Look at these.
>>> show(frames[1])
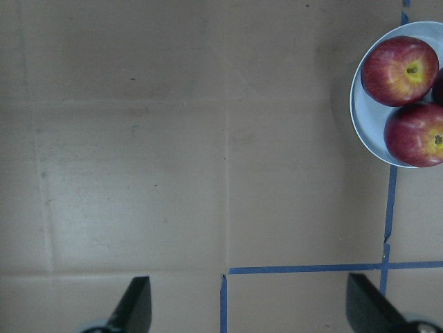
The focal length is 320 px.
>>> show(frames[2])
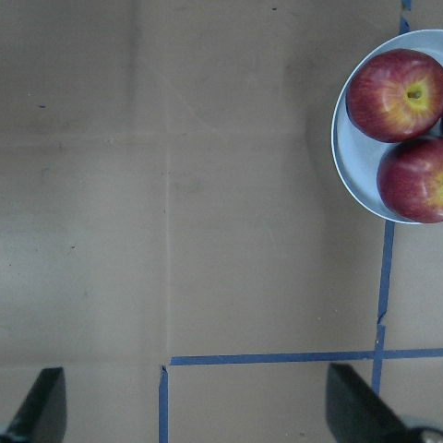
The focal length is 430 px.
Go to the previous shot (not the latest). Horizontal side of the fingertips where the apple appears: right
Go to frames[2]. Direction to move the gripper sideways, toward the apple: right.
